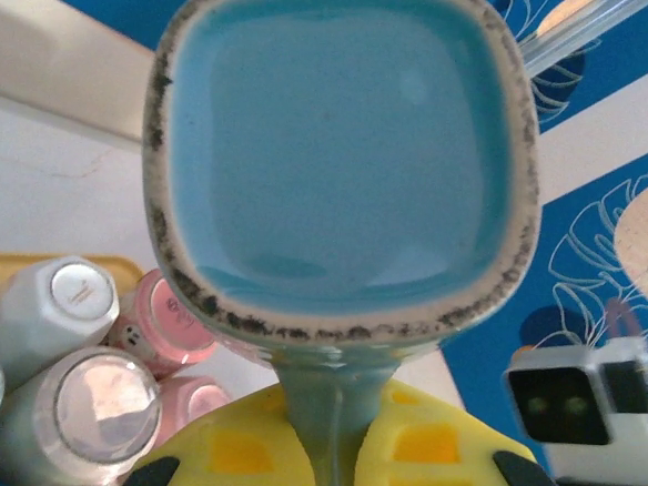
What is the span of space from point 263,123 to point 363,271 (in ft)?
0.09

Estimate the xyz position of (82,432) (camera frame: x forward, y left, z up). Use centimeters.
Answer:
(26.6, 14.8, -11.6)

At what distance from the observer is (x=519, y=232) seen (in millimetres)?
62

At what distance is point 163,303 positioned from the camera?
362 mm

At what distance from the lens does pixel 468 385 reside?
0.75m

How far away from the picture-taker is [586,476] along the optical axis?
21.4 centimetres

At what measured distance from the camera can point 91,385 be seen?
11.18 inches

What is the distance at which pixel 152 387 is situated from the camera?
0.32 m

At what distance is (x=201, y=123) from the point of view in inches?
2.63

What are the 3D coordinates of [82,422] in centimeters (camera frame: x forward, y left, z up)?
(26.9, 14.9, -11.1)

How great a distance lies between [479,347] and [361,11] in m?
0.76

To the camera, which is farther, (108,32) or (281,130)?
(108,32)

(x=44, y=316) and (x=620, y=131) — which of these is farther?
(x=620, y=131)

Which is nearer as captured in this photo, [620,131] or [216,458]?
[216,458]

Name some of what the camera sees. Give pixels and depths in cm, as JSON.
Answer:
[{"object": "mug", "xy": [340, 157], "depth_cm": 6.5}]

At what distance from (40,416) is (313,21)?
28.5 cm

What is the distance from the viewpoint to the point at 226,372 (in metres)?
0.54

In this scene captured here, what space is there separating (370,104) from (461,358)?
765 mm
